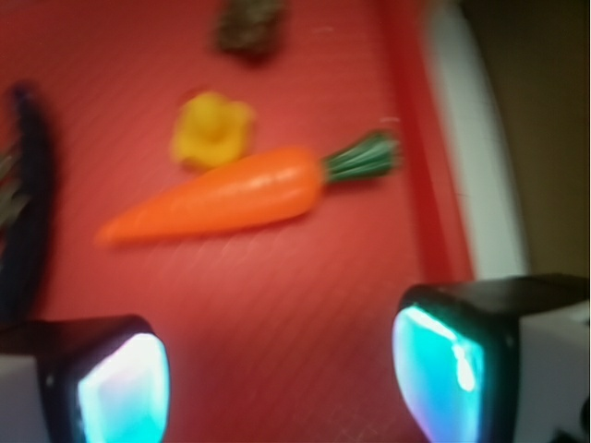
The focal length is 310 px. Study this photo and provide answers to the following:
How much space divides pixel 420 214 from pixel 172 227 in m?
0.12

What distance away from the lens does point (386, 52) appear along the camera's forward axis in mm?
159

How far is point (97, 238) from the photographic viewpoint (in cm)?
13.8

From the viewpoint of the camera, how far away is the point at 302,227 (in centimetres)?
14.7

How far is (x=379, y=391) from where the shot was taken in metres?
0.14

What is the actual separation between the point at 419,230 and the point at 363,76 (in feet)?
0.29

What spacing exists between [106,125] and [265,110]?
79 mm

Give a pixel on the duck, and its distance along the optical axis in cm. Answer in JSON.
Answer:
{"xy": [213, 131], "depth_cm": 13.0}

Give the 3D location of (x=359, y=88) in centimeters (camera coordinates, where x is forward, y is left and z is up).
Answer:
(16.0, -4.2, 7.3)

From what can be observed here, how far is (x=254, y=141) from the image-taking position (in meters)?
0.15

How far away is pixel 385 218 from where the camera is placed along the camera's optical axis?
0.495 feet

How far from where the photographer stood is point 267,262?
143 mm

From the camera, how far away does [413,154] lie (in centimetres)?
14.8

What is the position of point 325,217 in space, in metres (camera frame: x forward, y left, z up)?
(0.148, -0.022, 0.004)

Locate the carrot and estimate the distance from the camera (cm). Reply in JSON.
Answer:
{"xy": [221, 196], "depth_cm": 12.9}

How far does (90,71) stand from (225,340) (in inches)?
5.97
